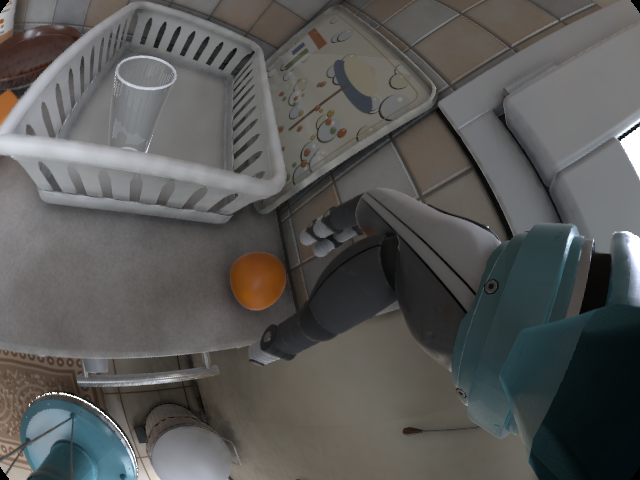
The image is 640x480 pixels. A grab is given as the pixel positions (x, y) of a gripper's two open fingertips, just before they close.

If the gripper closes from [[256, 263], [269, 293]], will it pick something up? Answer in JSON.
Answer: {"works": false, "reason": "too_narrow"}

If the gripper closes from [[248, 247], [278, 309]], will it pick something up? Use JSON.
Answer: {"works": true}

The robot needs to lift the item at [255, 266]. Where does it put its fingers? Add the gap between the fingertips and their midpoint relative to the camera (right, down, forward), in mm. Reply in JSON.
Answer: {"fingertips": [[238, 248], [274, 312]], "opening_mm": 90, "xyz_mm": [-78, 50, 278]}

